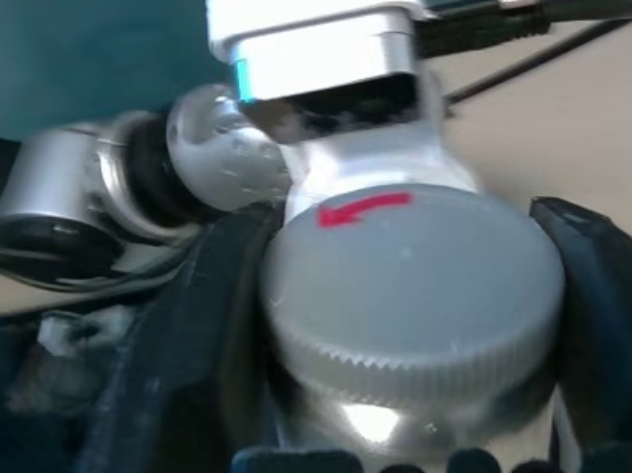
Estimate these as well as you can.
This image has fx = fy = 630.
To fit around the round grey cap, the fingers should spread 49 millimetres.
